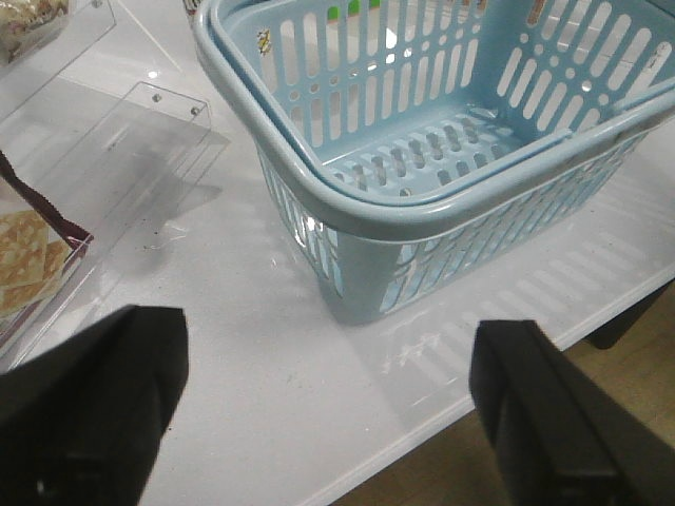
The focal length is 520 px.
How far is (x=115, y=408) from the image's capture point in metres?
0.079

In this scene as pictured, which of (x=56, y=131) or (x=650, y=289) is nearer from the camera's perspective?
(x=650, y=289)

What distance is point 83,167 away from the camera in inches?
19.40

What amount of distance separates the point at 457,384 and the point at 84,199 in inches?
14.03

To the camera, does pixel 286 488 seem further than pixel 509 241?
No

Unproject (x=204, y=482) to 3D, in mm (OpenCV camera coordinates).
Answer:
(-87, 163, 336)

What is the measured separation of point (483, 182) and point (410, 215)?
47 millimetres

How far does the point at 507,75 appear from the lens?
1.707 ft

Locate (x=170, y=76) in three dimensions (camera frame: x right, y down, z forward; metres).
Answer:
(-0.185, -0.169, 0.573)

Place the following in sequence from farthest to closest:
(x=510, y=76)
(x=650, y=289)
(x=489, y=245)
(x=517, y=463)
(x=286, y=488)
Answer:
(x=510, y=76)
(x=650, y=289)
(x=489, y=245)
(x=286, y=488)
(x=517, y=463)

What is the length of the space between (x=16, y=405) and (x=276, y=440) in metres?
0.306

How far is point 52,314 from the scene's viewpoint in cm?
40.0

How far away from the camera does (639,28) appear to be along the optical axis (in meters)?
0.383

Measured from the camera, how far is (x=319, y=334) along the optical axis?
1.304ft

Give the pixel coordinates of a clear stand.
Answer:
(128, 148)

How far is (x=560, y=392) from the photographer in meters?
0.083

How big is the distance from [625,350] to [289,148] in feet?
4.083

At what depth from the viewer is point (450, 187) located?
24.8cm
